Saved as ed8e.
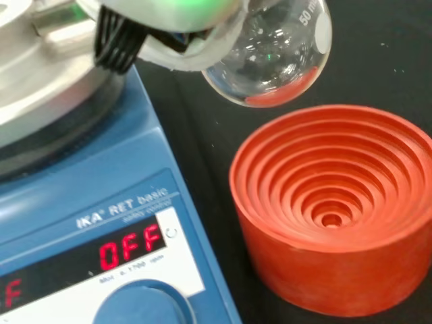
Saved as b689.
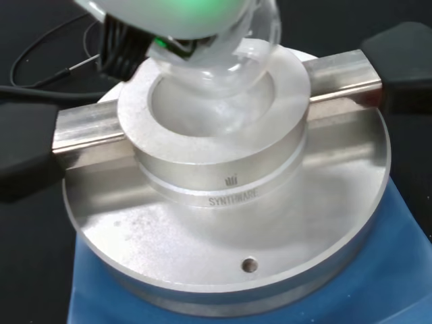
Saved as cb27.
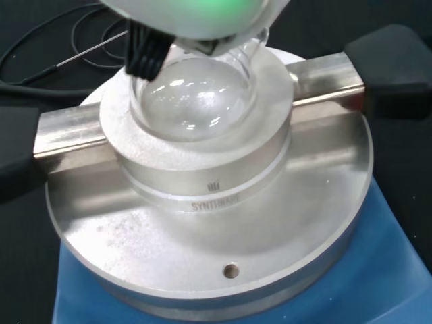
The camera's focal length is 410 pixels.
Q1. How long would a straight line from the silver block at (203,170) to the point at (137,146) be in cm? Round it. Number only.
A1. 3

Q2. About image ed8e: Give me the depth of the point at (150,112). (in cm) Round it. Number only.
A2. 24

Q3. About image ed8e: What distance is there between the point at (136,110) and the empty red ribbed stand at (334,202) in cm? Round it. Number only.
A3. 12

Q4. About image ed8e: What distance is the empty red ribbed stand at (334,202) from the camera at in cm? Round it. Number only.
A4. 22

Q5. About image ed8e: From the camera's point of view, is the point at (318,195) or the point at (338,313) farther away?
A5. point at (318,195)

